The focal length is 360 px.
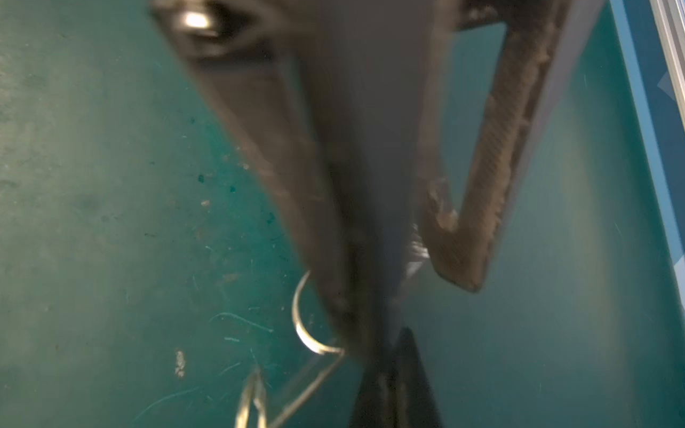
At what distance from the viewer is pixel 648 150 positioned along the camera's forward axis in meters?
0.47

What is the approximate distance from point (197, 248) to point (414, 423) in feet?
0.58

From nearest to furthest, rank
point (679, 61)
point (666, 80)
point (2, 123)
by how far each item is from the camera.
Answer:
point (2, 123) < point (679, 61) < point (666, 80)

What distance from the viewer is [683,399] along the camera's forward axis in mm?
416

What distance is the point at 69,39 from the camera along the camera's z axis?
0.670 ft

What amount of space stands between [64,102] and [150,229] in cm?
7.7

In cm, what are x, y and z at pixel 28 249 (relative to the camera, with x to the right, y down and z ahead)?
(-14.6, 1.3, 19.4)

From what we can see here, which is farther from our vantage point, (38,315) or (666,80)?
(666,80)

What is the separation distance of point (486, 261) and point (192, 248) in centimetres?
18.6

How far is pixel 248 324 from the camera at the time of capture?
23.1 cm

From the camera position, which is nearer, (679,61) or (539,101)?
(539,101)

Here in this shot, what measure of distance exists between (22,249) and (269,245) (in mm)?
114

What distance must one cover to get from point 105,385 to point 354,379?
0.437 feet

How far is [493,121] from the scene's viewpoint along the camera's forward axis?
0.208 ft

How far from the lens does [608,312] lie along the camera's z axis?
377 millimetres

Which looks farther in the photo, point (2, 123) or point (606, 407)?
point (606, 407)

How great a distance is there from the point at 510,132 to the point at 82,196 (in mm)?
216

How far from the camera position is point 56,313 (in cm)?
19.7

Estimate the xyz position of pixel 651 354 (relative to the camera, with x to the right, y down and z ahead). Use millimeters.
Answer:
(350, 148, 400)

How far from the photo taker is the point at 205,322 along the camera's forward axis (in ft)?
0.73

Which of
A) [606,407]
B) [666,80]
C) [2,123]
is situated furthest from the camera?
[666,80]

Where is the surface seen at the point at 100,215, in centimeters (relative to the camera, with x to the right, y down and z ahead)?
(-12.4, -0.2, 20.6)

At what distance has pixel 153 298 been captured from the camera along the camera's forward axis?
213 millimetres
